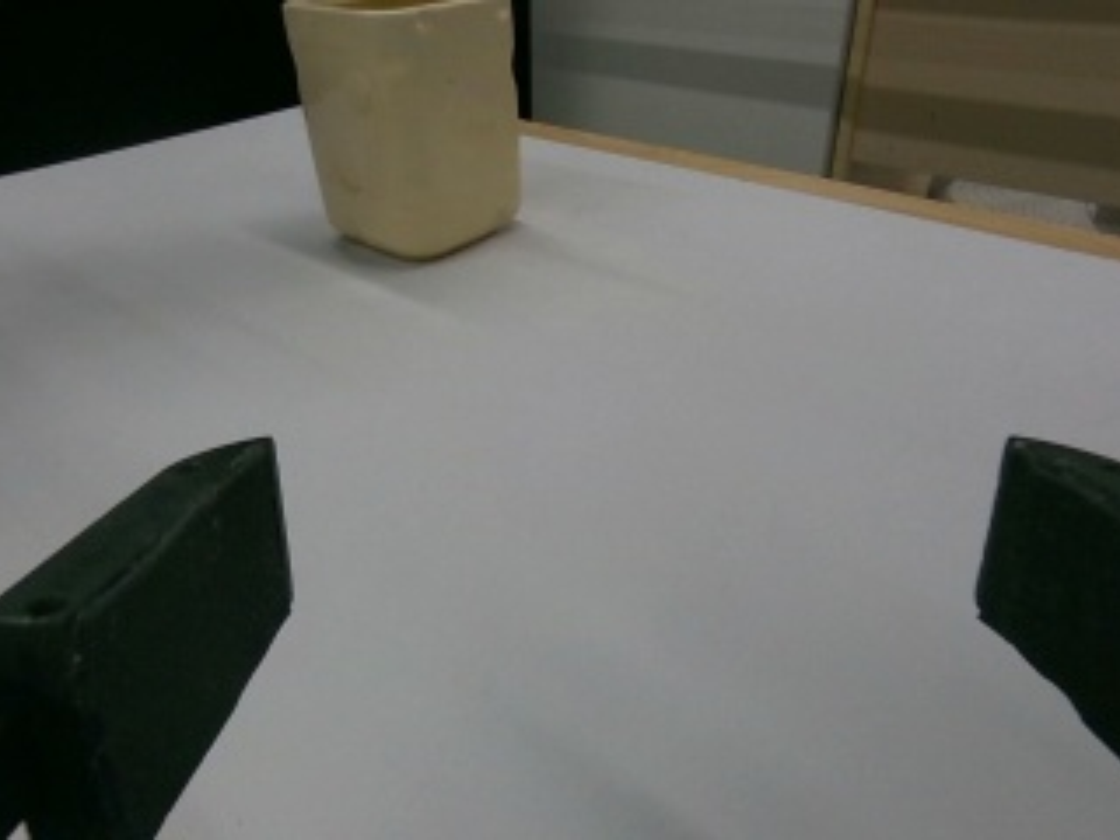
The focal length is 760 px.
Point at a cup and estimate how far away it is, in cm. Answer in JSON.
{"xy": [400, 61], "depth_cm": 30.9}
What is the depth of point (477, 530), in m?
0.21
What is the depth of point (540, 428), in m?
0.25
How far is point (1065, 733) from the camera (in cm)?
15.5
